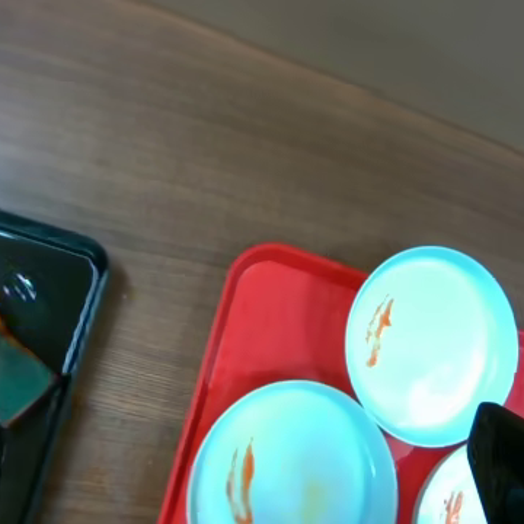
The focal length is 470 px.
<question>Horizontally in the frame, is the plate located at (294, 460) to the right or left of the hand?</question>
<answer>right</answer>
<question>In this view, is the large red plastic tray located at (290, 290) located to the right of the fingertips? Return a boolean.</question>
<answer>true</answer>
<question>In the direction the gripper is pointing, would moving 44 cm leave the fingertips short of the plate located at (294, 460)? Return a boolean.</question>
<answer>false</answer>
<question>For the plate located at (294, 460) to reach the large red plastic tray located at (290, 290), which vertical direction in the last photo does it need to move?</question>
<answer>up</answer>
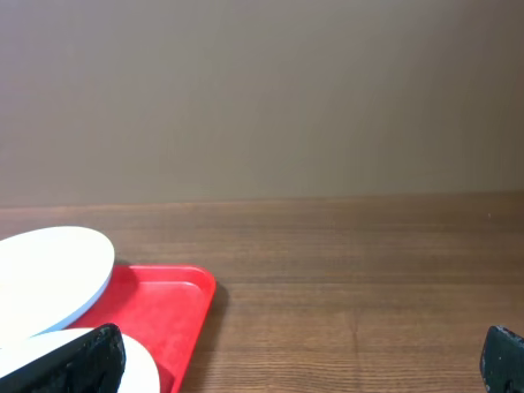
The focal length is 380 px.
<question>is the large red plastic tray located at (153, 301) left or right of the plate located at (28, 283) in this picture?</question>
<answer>right</answer>
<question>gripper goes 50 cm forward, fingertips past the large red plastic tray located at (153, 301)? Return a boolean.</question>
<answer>true</answer>
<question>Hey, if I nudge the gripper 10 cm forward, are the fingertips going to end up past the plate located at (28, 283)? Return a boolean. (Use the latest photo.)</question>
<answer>false</answer>
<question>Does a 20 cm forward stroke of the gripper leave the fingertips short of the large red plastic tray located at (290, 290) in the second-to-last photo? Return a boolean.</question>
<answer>true</answer>
